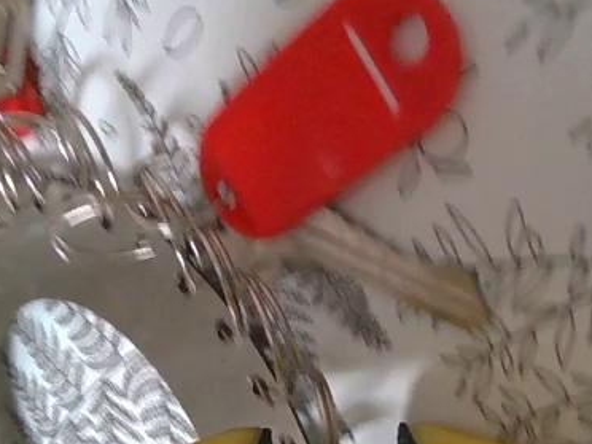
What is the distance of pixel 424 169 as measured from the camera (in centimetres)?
8.1

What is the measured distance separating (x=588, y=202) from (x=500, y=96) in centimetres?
1.6

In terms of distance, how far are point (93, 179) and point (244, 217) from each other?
0.159ft

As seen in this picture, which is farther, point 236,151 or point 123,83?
point 123,83

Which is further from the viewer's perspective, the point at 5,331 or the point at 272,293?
the point at 5,331

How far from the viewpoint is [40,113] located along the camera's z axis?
0.14 meters

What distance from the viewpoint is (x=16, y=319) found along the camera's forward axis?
6.62 inches

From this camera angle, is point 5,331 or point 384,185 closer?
point 384,185

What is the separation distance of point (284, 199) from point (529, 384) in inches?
1.64

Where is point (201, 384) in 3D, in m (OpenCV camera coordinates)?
(-0.018, 0.032, 0.122)

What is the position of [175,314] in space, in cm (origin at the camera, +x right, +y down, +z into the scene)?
(-2.3, 1.8, 12.2)

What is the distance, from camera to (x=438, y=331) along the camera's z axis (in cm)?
8.5

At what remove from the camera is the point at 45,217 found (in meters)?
0.14

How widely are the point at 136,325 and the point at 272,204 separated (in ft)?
0.18

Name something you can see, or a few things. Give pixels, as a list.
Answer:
- keyring (116, 266)

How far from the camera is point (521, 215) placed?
7.3 cm

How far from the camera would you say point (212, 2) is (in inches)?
3.86

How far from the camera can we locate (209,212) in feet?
0.36
